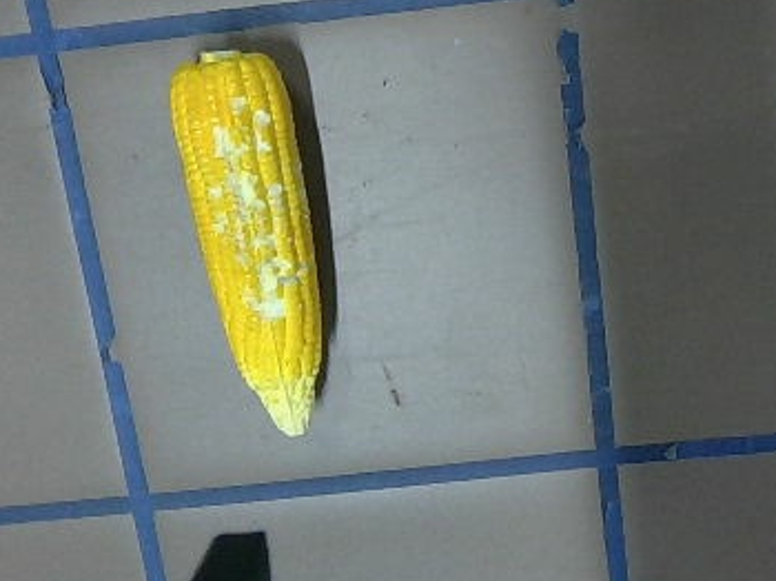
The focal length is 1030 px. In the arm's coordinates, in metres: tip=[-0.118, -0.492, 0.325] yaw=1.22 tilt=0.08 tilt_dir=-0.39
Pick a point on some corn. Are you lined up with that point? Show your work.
Corn: pixel (231, 114)
Going straight down, the gripper lands at: (528, 173)
Error right in the image ~ -0.125 m
Error up in the image ~ 0.037 m
Image right, in the arm's axes = (cos(yaw), sin(yaw)) = (cos(1.22), sin(1.22)) = (0.344, 0.939)
Image up, in the arm's axes = (-sin(yaw), cos(yaw)) = (-0.939, 0.344)
Move = error right * image right + error up * image up = -0.125 * (0.344, 0.939) + 0.037 * (-0.939, 0.344) = (-0.078, -0.105) m
New position = tip + move = (-0.118, -0.492) + (-0.078, -0.105) = (-0.196, -0.597) m
Distance to move = sqrt((-0.078)**2 + (-0.105)**2) = 0.131 m
Lined up (within 0.02 m)? 0.131 >= 0.02, so no
